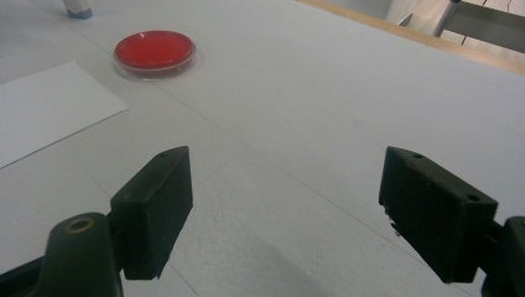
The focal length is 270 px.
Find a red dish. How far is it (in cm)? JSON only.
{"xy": [154, 52], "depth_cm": 26.8}
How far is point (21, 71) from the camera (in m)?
0.26
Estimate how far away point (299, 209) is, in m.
0.17
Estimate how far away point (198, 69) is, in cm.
27.5
